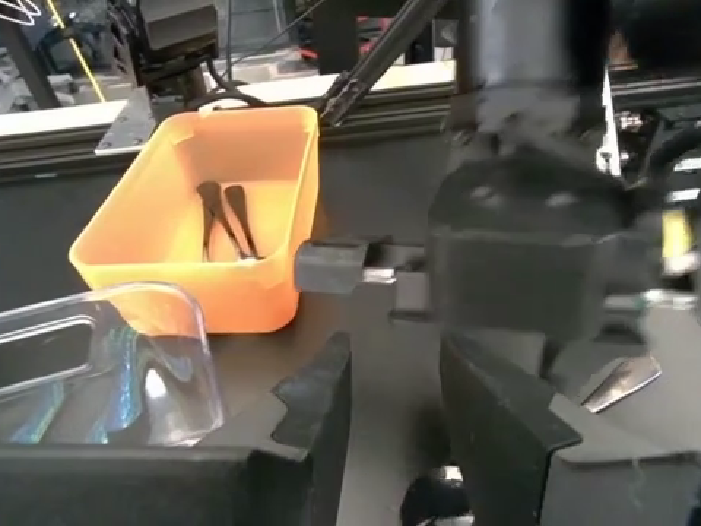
**how far do the fingers have to go forward to get to the dark handle at <234, 192>
Answer in a sentence.**
The along-axis distance from the fingertips to the dark handle at <234, 192> works out to 31.5 centimetres.

**Does the dark handle at <234, 192> appear on the right-hand side relative to the gripper? Yes or no?**
no

